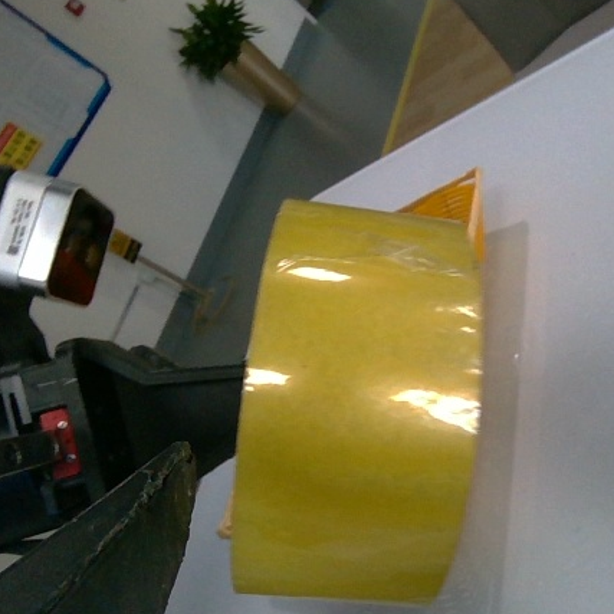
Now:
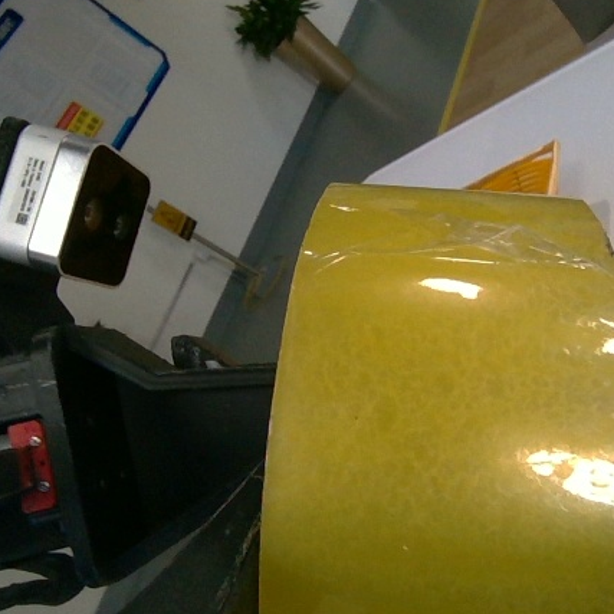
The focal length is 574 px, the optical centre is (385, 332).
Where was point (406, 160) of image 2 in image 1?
[346, 183]
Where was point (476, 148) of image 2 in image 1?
[410, 173]
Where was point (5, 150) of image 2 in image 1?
moved
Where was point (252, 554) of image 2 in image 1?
on the gripper
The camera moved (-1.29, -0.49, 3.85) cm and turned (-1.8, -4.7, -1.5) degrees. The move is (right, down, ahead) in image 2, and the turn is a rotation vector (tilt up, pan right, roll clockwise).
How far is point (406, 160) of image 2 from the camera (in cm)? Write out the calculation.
Same point in image 1: (346, 183)
Lens distortion: small
Corrected for the turn = (346, 183) rotated by (1.8, 4.7, 1.5) degrees = (397, 164)
Disparity in x = 397 - 406 = -9 px, too small to triangulate
Depth ≈ 92.5 cm
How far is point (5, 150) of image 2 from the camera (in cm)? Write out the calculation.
Same point in image 1: it moved, so can't triangulate
Depth ≈ 15.2 cm
